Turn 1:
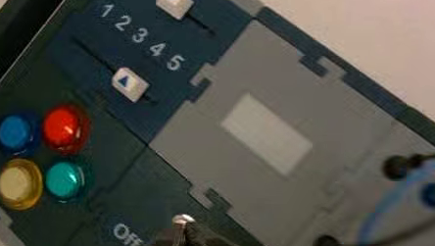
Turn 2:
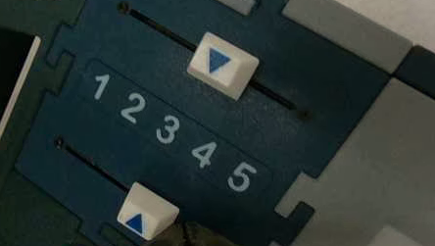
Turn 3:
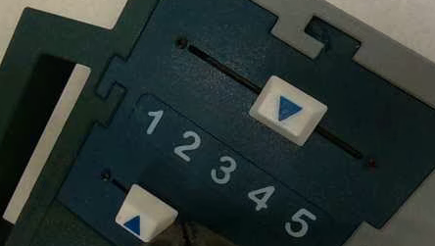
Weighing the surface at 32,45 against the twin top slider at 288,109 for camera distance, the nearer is the twin top slider at 288,109.
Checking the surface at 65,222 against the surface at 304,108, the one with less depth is the surface at 304,108.
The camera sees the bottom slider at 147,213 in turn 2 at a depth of 5.2 inches.
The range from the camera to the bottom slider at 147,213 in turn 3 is 5.4 inches.
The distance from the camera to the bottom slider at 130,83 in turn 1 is 9.5 inches.
